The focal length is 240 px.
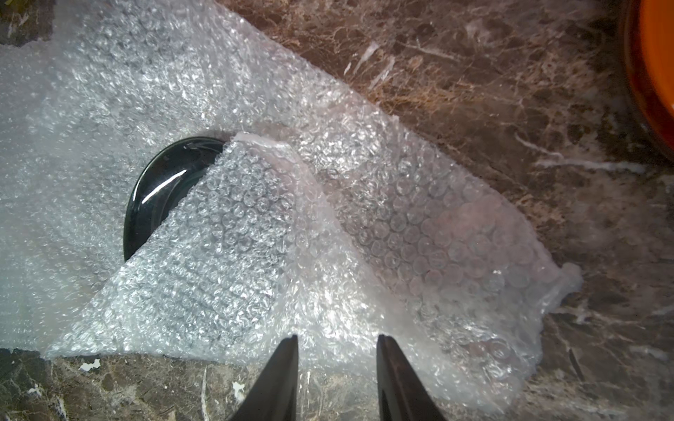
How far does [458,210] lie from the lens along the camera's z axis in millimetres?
146

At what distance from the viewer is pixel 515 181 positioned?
138mm

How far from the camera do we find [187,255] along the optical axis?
160mm

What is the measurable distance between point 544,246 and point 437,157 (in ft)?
0.248

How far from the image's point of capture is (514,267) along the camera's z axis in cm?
13.8

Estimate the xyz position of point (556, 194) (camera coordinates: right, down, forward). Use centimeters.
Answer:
(12.5, -1.2, 13.2)

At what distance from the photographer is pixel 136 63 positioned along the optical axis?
0.717 feet

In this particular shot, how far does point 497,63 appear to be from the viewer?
0.460 ft

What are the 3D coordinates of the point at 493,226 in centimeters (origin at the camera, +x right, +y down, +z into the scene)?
(9.5, 0.6, 14.1)

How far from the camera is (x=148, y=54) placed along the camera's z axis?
0.214m

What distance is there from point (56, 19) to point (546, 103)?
0.450m

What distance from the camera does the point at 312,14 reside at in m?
0.173

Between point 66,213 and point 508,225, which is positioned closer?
point 508,225

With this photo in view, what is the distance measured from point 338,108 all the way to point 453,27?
0.084m

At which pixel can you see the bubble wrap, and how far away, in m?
(255, 237), 0.159 m

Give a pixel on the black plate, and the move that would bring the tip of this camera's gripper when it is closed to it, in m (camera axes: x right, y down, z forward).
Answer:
(160, 189), offset (-0.134, -0.069, 0.087)

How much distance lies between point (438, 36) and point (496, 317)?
16.5 cm

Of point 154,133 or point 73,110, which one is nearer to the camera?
point 154,133

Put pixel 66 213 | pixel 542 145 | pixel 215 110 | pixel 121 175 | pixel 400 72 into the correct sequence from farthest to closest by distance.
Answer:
pixel 66 213, pixel 121 175, pixel 215 110, pixel 400 72, pixel 542 145
